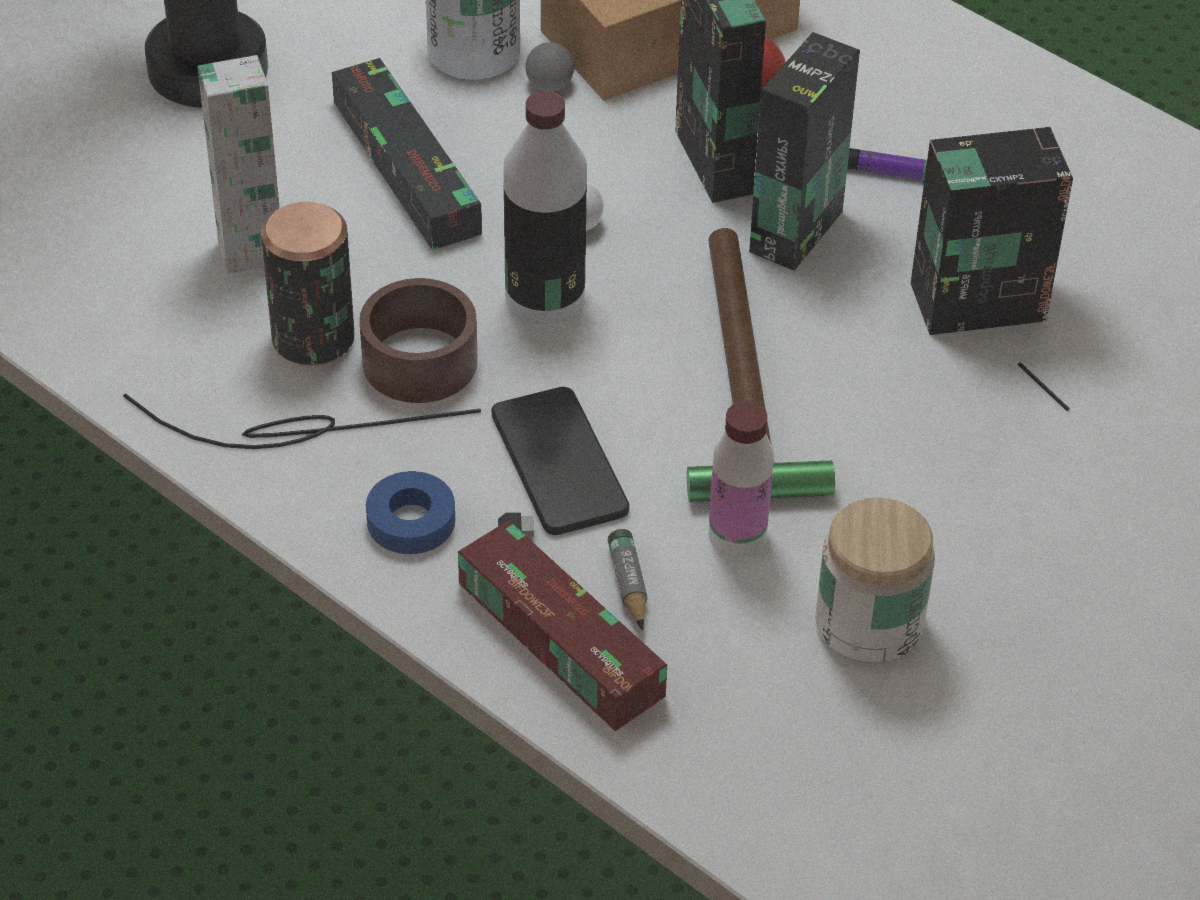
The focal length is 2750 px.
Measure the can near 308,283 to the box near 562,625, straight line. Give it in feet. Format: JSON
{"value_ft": 1.2}

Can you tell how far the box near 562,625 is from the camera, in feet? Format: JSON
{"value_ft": 6.4}

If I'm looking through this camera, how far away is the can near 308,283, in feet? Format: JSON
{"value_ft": 6.9}

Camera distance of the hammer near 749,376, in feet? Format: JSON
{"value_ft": 7.0}

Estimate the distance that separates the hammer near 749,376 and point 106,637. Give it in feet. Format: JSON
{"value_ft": 3.3}

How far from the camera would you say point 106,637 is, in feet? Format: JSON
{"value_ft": 9.5}

